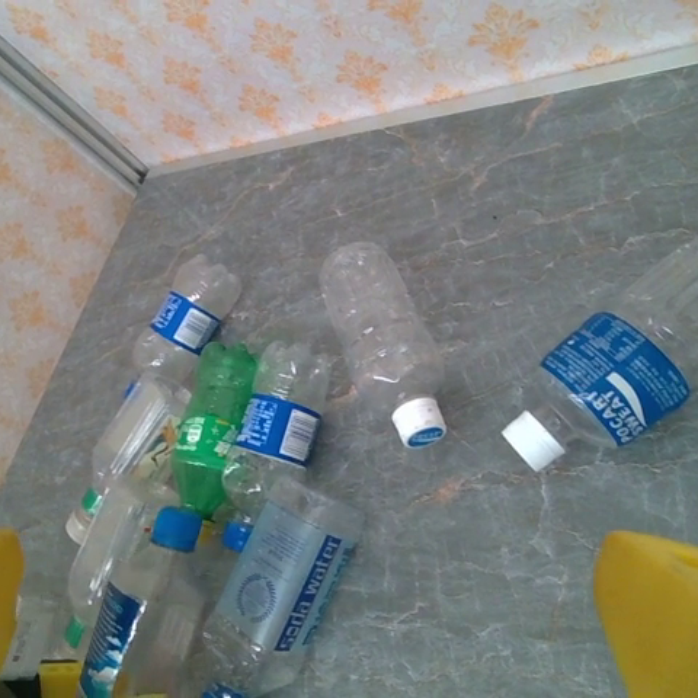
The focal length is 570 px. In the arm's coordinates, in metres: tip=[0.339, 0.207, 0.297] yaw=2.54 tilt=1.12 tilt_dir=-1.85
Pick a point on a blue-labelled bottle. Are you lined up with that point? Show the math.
Blue-labelled bottle: pixel (628, 362)
Going straight down, the gripper lands at: (606, 657)
Gap right in the picture ≈ 0.055 m
Gap up in the picture ≈ 0.127 m
Picture right, in the arm's axes = (cos(yaw), sin(yaw)) = (cos(2.54), sin(2.54)) = (-0.824, 0.566)
Picture up, in the arm's axes = (-sin(yaw), cos(yaw)) = (-0.566, -0.824)
Move = gap right × picture right + gap up × picture up = 0.055 × (-0.824, 0.566) + 0.127 × (-0.566, -0.824) = (-0.117, -0.074) m
Goal = tip + move = (0.339, 0.207) + (-0.117, -0.074) = (0.222, 0.133) m
Distance to move = √((-0.117)² + (-0.074)²) = 0.138 m
Lined up (within 0.02 m)? 0.138 ≥ 0.02, so no
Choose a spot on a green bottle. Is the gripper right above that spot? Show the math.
Green bottle: pixel (213, 422)
Going straight down, the gripper lands at: (606, 657)
Gap right in the picture ≈ -0.230 m
Gap up in the picture ≈ 0.166 m
Picture right, in the arm's axes = (cos(yaw), sin(yaw)) = (cos(2.54), sin(2.54)) = (-0.824, 0.566)
Picture up, in the arm's axes = (-sin(yaw), cos(yaw)) = (-0.566, -0.824)
Move = gap right × picture right + gap up × picture up = -0.230 × (-0.824, 0.566) + 0.166 × (-0.566, -0.824) = (0.096, -0.267) m
Goal = tip + move = (0.339, 0.207) + (0.096, -0.267) = (0.435, -0.060) m
Distance to move = √(0.096² + (-0.267)²) = 0.284 m
Lined up (within 0.02 m)? 0.284 ≥ 0.02, so no
